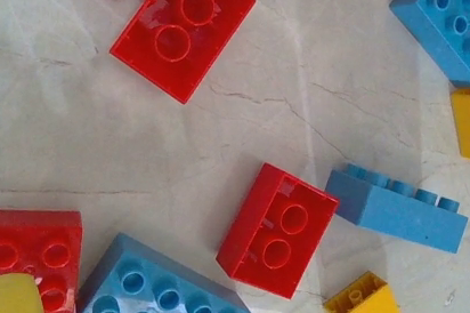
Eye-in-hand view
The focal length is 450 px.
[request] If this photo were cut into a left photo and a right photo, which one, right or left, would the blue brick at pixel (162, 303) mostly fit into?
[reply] Left.
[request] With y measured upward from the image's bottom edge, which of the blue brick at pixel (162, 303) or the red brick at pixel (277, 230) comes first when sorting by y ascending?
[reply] The blue brick.
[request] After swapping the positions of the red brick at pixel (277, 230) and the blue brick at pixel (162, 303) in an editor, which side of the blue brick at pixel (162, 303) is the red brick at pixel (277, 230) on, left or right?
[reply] Left.
